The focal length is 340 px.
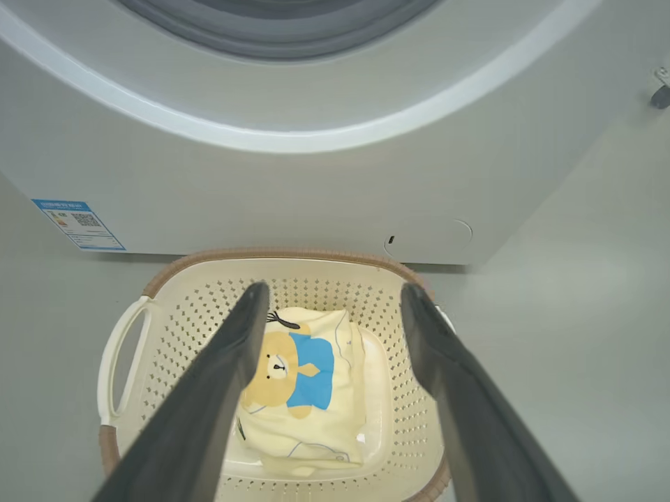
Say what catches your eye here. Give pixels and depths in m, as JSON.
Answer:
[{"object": "clothes", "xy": [314, 390], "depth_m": 0.334}]

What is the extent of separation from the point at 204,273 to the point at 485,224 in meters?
0.331

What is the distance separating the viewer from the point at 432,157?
0.320 meters

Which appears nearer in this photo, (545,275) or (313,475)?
(313,475)

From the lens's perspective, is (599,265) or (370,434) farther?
(599,265)

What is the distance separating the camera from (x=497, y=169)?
0.333 meters

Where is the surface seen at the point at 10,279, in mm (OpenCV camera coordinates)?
(-462, 41, 470)

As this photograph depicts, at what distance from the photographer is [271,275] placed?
385 mm

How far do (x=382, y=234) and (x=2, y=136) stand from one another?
1.306 ft

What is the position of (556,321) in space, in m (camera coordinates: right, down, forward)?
(0.320, 0.102, 0.499)

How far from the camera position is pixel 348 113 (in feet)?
0.978

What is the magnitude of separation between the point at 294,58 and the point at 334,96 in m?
0.045

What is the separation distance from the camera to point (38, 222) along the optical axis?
1.705 ft

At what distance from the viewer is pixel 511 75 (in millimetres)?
249

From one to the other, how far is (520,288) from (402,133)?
35.6 centimetres

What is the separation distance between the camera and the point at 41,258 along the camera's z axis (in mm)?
490

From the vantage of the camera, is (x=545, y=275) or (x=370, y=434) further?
(x=545, y=275)

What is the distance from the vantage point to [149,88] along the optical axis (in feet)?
0.909
